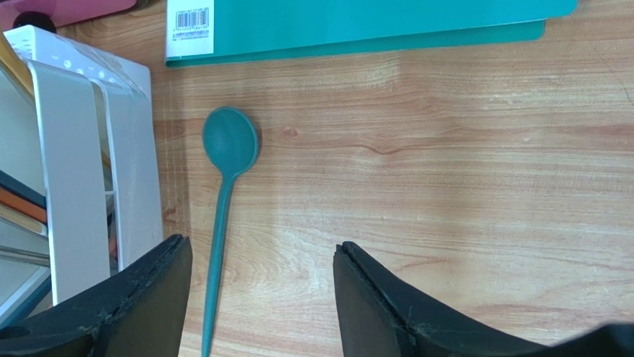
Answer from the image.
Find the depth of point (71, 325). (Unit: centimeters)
~7.4 cm

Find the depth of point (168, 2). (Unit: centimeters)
~31.1 cm

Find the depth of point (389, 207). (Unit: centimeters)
~27.9 cm

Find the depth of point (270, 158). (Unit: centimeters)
~30.4 cm

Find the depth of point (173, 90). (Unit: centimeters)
~32.9 cm

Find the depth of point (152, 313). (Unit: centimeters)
~10.0 cm

